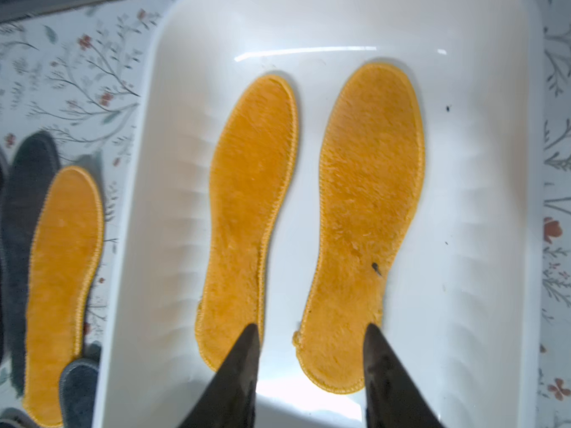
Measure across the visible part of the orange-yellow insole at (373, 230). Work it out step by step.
Real size ≈ 6.2 cm
Opposite edges: (320, 222), (404, 235)
Size in pixels = √((404 - 320)² + (235 - 222)²) = 85 px
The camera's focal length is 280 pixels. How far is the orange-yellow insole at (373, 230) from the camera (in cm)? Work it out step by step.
Depth = focal length · real size / size in pixels = 280 · 6.2 / 85 = 20.4 cm
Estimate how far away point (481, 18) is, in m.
0.17
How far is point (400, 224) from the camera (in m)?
0.20
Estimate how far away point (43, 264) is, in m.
0.29
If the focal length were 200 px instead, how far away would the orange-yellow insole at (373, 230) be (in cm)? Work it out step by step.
Depth = focal length · real size / size in pixels = 200 · 6.2 / 85 = 14.6 cm
